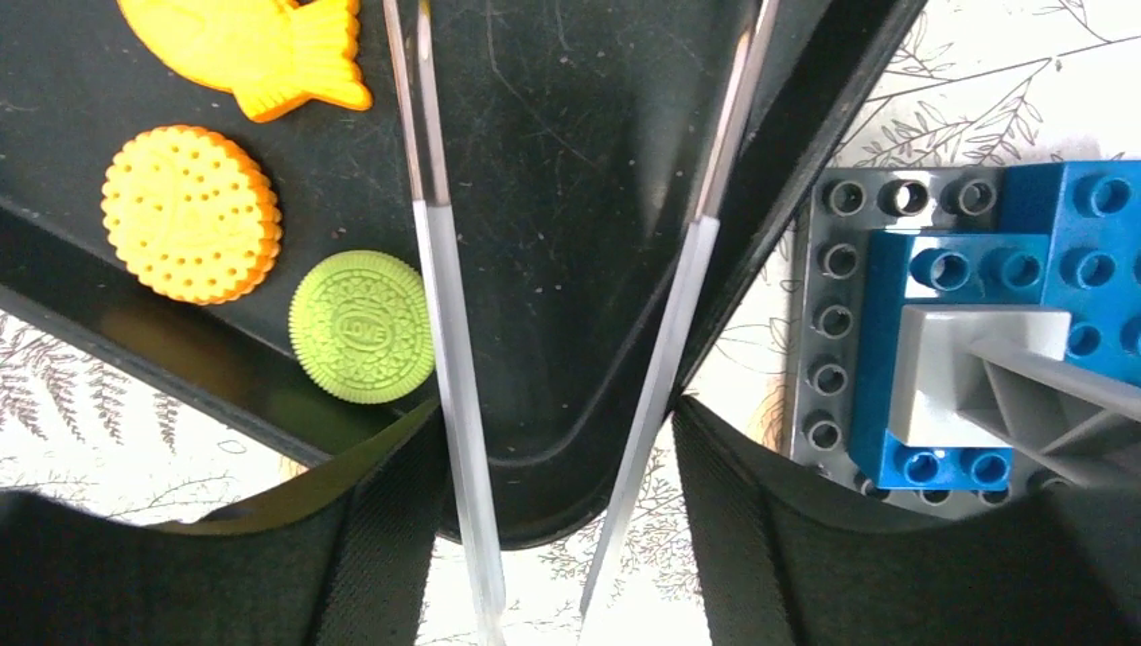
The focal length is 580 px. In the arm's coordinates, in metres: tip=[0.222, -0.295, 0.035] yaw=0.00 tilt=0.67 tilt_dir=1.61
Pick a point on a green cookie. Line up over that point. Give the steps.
Green cookie: at (358, 310)
Spot straight below the gripper: (568, 375)
Gap right in the picture ≈ -0.059 m
Gap up in the picture ≈ 0.021 m
Picture right, in the arm's axes = (cos(yaw), sin(yaw)) = (cos(0.00), sin(0.00)) = (1.000, 0.000)
Picture up, in the arm's axes = (-sin(yaw), cos(yaw)) = (0.000, 1.000)
Move = gap right · picture right + gap up · picture up = -0.059 · (1.000, 0.000) + 0.021 · (0.000, 1.000) = (-0.059, 0.021) m
Target = tip + move = (0.222, -0.295) + (-0.059, 0.021) = (0.163, -0.274) m
Distance to move = √((-0.059)² + 0.021²) = 0.063 m
Lined up before moving (within 0.02 m)? 0.063 ≥ 0.02, so no
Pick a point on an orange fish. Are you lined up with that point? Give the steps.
Orange fish: at (267, 50)
Spot straight below the gripper: (568, 375)
Gap right in the picture ≈ -0.075 m
Gap up in the picture ≈ 0.088 m
Picture right, in the arm's axes = (cos(yaw), sin(yaw)) = (cos(0.00), sin(0.00)) = (1.000, 0.000)
Picture up, in the arm's axes = (-sin(yaw), cos(yaw)) = (0.000, 1.000)
Move = gap right · picture right + gap up · picture up = -0.075 · (1.000, 0.000) + 0.088 · (0.000, 1.000) = (-0.075, 0.088) m
Target = tip + move = (0.222, -0.295) + (-0.075, 0.088) = (0.147, -0.207) m
Distance to move = √((-0.075)² + 0.088²) = 0.116 m
Lined up (within 0.02 m)? 0.116 ≥ 0.02, so no
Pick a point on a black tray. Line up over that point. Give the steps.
Black tray: at (580, 81)
Spot straight below the gripper: (568, 375)
Gap right in the picture ≈ 0.003 m
Gap up in the picture ≈ 0.082 m
Picture right, in the arm's axes = (cos(yaw), sin(yaw)) = (cos(0.00), sin(0.00)) = (1.000, 0.000)
Picture up, in the arm's axes = (-sin(yaw), cos(yaw)) = (0.000, 1.000)
Move = gap right · picture right + gap up · picture up = 0.003 · (1.000, 0.000) + 0.082 · (0.000, 1.000) = (0.003, 0.082) m
Target = tip + move = (0.222, -0.295) + (0.003, 0.082) = (0.225, -0.213) m
Distance to move = √(0.003² + 0.082²) = 0.082 m
Lined up before moving (within 0.02 m)? 0.082 ≥ 0.02, so no
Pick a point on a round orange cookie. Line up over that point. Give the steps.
Round orange cookie: at (191, 221)
Spot straight below the gripper: (568, 375)
Gap right in the picture ≈ -0.103 m
Gap up in the picture ≈ 0.045 m
Picture right, in the arm's axes = (cos(yaw), sin(yaw)) = (cos(0.00), sin(0.00)) = (1.000, 0.000)
Picture up, in the arm's axes = (-sin(yaw), cos(yaw)) = (0.000, 1.000)
Move = gap right · picture right + gap up · picture up = -0.103 · (1.000, 0.000) + 0.045 · (0.000, 1.000) = (-0.103, 0.045) m
Target = tip + move = (0.222, -0.295) + (-0.103, 0.045) = (0.119, -0.250) m
Distance to move = √((-0.103)² + 0.045²) = 0.112 m
Lined up before moving (within 0.02 m)? 0.112 ≥ 0.02, so no
